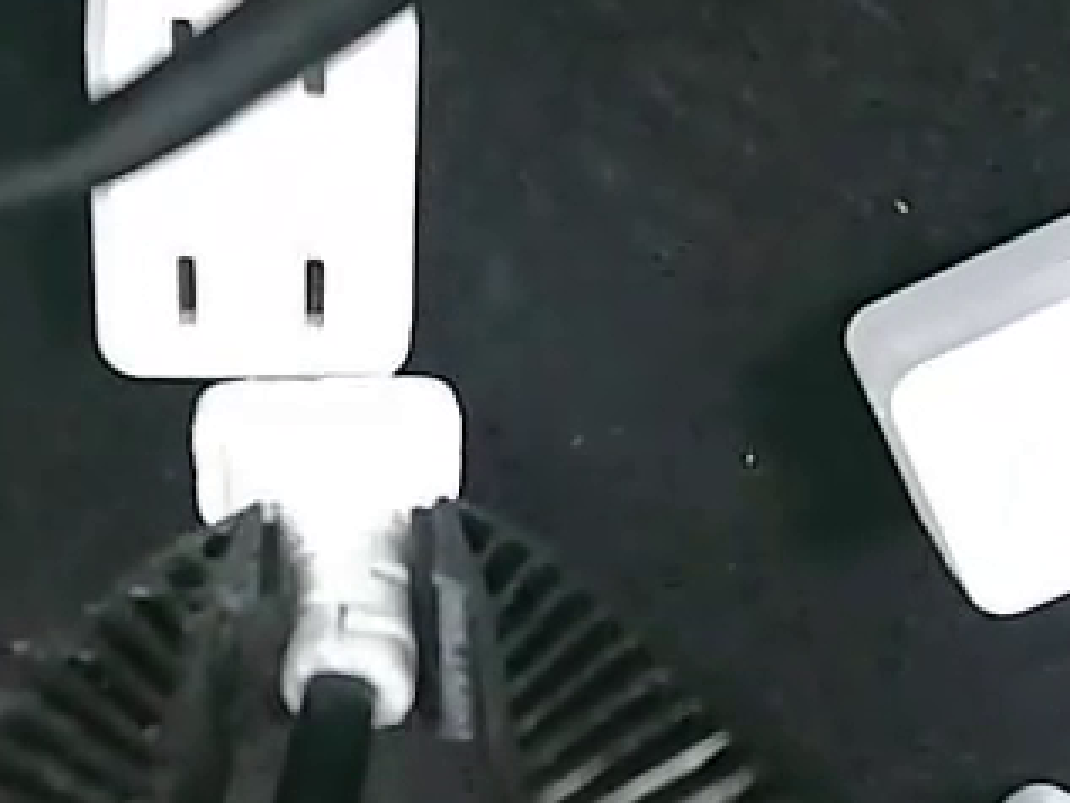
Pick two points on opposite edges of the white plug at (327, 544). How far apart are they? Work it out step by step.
Actual span ≈ 2.5 cm
Opposite edges: (327, 382), (327, 673)
Span in pixels = 673 - 382 = 291 px
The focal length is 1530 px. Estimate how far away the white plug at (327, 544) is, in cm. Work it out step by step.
Depth = focal length · actual span / span in pixels = 1530 · 2.5 / 291 = 13.1 cm
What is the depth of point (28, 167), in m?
0.157
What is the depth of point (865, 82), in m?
0.149
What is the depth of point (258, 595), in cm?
11.9
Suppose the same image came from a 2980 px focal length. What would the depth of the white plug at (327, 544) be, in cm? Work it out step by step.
Depth = focal length · actual span / span in pixels = 2980 · 2.5 / 291 = 25.6 cm
